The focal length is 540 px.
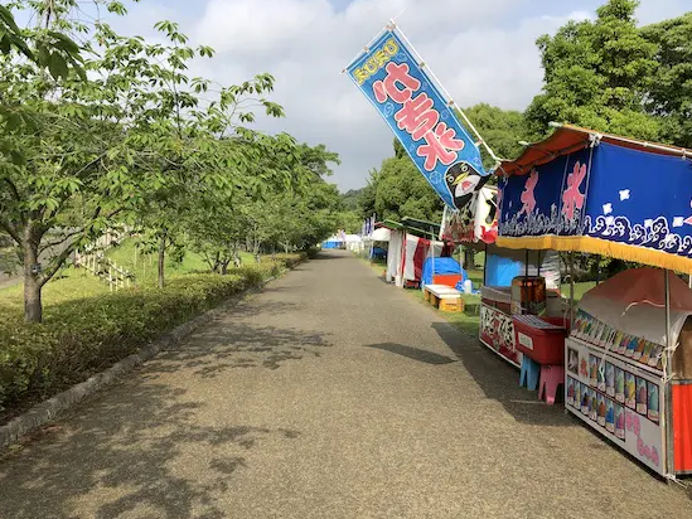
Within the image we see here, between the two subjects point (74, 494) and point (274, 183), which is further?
point (274, 183)

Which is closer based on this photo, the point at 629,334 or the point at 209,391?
the point at 629,334

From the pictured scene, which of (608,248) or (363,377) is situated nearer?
(608,248)

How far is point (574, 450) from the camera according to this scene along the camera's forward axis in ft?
16.0

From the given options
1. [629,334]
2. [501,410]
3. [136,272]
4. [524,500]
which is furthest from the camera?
[136,272]

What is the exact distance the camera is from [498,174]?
6970 mm

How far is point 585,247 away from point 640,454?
183 centimetres

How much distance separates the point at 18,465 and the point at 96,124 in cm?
391

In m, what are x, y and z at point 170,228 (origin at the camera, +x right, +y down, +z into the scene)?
(-3.47, -0.61, 10.69)

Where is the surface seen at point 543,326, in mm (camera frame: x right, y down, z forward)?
(2409, 820, 6526)

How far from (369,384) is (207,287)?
7.49 meters

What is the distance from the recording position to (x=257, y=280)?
2136 cm

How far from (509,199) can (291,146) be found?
273 centimetres

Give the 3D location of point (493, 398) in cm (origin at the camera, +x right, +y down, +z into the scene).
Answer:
(181, 171, 660)

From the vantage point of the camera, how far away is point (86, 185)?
6.43 meters

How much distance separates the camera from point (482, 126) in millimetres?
30353

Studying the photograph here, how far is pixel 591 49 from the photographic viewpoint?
49.3ft

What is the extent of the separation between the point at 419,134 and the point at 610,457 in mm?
4779

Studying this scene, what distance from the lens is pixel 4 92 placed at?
20.7 feet

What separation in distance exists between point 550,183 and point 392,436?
9.60 feet

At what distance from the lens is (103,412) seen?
19.0 ft

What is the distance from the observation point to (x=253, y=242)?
27.9 metres

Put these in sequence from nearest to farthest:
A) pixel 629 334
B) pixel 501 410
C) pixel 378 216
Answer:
pixel 629 334 < pixel 501 410 < pixel 378 216
